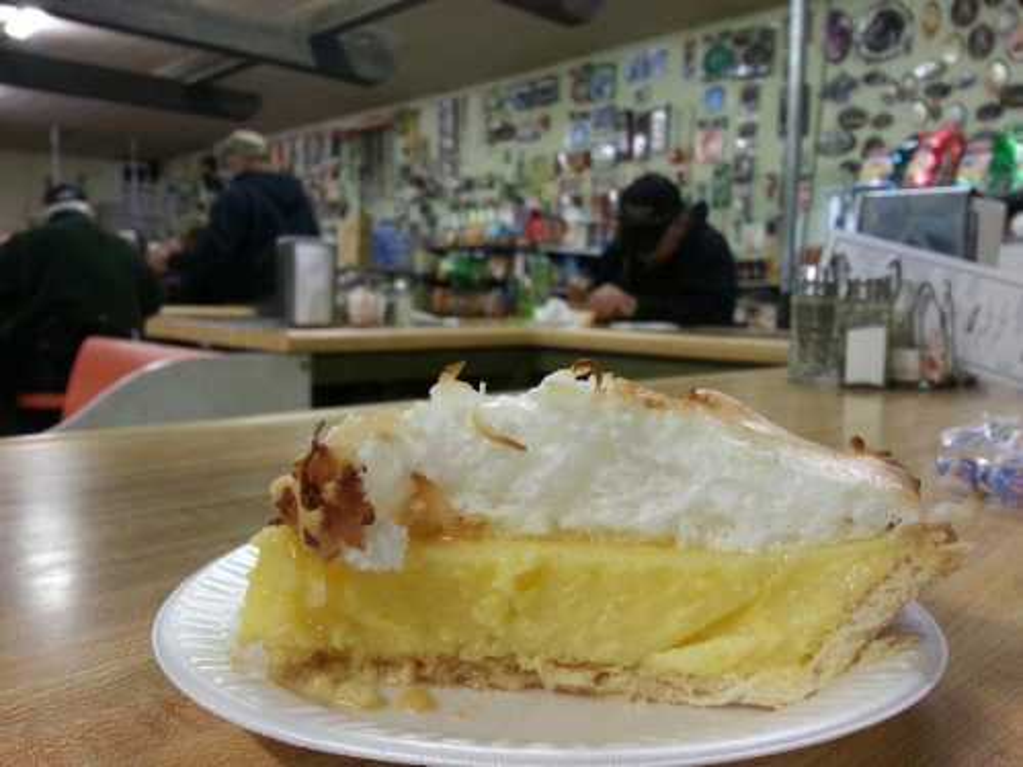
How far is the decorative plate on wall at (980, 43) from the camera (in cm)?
413.3
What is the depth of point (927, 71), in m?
4.344
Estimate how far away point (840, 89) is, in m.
4.680
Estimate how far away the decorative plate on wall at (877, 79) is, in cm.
454.1
